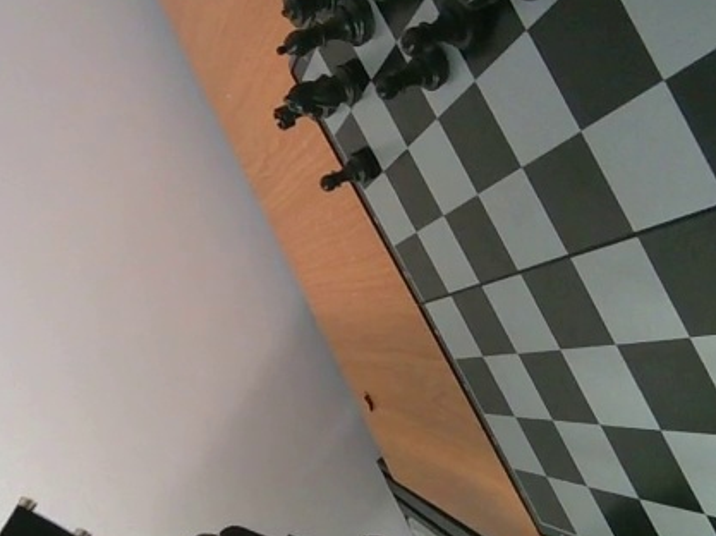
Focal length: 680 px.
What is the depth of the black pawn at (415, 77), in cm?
21.8
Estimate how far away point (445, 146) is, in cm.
25.0
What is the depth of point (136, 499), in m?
0.649
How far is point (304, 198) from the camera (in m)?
0.481
